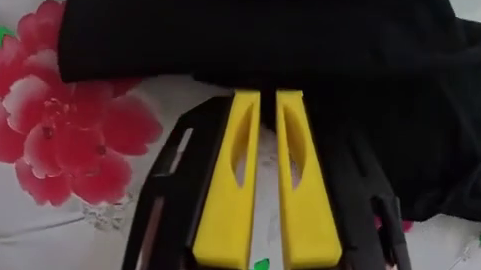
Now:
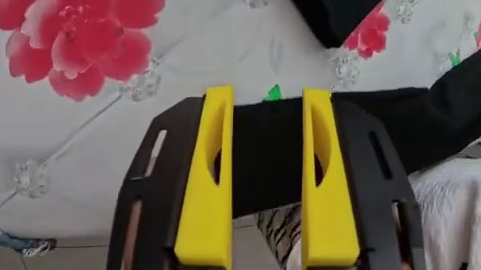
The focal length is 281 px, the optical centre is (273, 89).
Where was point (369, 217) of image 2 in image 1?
on the gripper
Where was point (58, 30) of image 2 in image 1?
[38, 121]
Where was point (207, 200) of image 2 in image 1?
moved
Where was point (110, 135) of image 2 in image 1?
[63, 249]
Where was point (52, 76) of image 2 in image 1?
[20, 166]
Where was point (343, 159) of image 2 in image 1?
moved
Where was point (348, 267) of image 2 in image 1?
on the gripper
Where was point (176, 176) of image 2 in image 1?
on the gripper
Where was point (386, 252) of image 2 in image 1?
on the gripper
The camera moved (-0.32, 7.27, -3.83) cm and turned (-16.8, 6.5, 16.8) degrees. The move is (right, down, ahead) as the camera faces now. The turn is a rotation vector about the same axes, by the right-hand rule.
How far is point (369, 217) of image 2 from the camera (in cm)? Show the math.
In image 1: it moves with the camera, so can't triangulate
Depth ≈ 6.9 cm
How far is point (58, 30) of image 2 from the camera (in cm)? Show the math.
In image 1: (38, 121)
Lens distortion: too large to triangulate
Depth ≈ 17.7 cm
